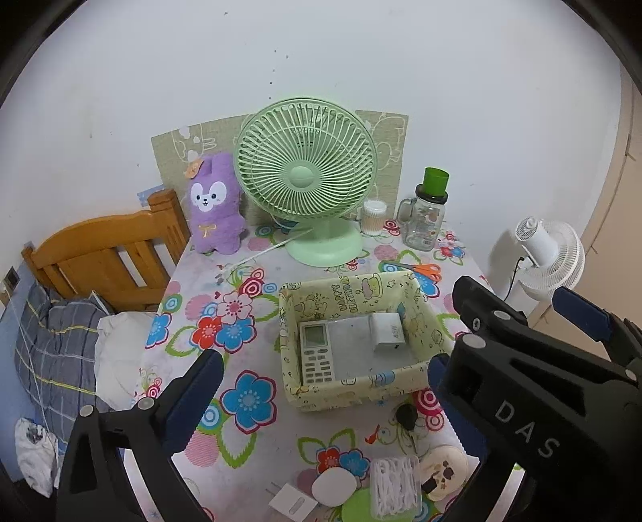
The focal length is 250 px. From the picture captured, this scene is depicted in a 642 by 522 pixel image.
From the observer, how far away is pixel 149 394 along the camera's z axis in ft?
0.984

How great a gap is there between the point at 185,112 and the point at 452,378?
24.32 inches

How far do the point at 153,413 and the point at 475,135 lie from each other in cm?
74.8

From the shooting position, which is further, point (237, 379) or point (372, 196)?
point (372, 196)

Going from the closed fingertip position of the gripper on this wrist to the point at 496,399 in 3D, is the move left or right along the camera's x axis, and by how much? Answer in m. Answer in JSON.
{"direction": "right", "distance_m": 0.047}

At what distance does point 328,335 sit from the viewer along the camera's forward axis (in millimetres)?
364

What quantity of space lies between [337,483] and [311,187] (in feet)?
1.309

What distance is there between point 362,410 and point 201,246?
1.567ft

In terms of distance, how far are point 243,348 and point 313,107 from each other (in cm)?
37.3

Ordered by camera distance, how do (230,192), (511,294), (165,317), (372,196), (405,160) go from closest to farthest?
1. (165,317)
2. (230,192)
3. (405,160)
4. (372,196)
5. (511,294)

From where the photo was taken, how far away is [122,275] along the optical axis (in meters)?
0.649

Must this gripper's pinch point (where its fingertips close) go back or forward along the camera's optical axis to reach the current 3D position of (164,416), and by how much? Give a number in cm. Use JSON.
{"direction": "back", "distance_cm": 7.0}

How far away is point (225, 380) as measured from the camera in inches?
13.16

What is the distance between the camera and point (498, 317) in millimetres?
71

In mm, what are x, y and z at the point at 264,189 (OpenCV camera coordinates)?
(-92, -141, 354)

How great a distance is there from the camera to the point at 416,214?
1.616 ft

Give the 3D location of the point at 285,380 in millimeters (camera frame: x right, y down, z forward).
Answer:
(-40, 105, 243)

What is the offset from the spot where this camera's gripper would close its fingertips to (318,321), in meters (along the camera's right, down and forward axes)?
(-0.008, 0.029, 0.252)

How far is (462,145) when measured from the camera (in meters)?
0.497

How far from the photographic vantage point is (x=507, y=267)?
0.855 m

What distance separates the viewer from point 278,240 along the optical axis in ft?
1.886

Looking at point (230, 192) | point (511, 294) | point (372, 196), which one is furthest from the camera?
point (511, 294)

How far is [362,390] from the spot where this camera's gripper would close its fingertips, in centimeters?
15.3

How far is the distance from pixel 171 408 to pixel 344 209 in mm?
383

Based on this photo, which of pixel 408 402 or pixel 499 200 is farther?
pixel 499 200

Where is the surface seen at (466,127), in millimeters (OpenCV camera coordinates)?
(360, -389, 459)

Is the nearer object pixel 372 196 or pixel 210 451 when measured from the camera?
pixel 210 451
